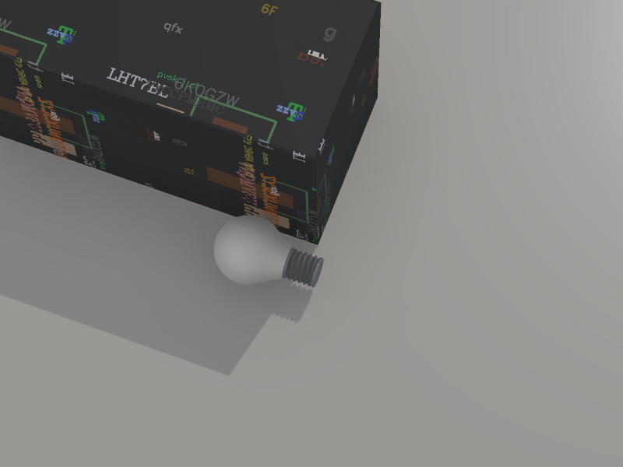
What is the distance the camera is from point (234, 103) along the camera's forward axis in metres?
0.723

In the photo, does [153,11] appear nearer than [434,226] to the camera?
Yes

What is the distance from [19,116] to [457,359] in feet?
0.605

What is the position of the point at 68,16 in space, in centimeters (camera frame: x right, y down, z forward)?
(-8.5, -7.6, 73.6)

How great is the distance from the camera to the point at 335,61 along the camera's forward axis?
72.8cm

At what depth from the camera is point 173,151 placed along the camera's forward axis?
754 mm

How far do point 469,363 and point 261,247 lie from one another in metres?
0.087

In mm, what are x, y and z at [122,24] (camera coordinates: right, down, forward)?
(-66, -73, 735)

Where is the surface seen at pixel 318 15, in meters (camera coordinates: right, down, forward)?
(0.003, -0.076, 0.735)

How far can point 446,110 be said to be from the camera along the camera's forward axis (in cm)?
80.6

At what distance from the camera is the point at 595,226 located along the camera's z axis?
788 millimetres

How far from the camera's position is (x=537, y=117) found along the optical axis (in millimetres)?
805

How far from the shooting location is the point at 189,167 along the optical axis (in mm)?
762

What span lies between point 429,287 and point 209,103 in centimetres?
11.6

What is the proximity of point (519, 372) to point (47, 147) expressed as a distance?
0.197m

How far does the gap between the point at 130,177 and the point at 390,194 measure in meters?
0.098

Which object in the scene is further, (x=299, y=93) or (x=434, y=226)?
(x=434, y=226)

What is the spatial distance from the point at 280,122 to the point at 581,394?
0.496 feet

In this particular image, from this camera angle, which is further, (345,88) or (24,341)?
(24,341)

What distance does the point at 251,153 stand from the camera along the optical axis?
72.9 cm

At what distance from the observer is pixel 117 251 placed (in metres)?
0.786
